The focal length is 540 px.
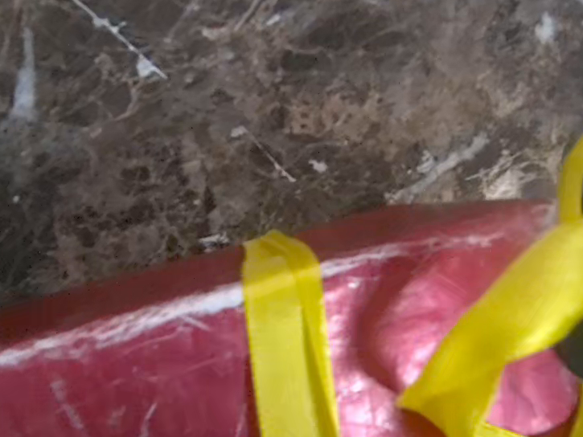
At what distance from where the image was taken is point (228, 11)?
0.175m

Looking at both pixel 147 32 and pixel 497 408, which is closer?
pixel 497 408

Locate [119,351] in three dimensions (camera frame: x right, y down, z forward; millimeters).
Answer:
(-29, 21, 87)

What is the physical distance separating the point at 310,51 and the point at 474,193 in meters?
0.071

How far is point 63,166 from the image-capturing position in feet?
0.524

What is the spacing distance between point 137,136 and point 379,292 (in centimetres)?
9.8

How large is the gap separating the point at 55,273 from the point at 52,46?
60 millimetres

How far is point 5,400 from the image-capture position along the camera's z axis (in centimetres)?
8.2

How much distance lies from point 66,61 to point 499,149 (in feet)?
0.463

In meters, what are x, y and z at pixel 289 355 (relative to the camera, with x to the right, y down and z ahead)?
(0.000, 0.023, 0.093)

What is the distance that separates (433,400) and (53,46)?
0.137 metres

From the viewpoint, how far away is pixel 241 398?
0.091m

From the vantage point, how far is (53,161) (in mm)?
159

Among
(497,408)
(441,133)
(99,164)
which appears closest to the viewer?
(497,408)

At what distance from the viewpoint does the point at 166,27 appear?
0.558 ft

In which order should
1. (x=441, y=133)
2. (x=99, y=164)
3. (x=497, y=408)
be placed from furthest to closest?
(x=441, y=133), (x=99, y=164), (x=497, y=408)

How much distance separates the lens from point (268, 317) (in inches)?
3.64

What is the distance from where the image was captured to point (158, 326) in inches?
3.48

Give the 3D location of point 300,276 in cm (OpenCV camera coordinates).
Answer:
(0.1, 1.0, 9.5)

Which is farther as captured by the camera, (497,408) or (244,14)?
(244,14)

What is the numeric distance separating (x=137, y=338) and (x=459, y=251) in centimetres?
6.0

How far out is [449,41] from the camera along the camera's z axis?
0.193 meters

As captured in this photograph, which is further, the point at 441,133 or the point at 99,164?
the point at 441,133
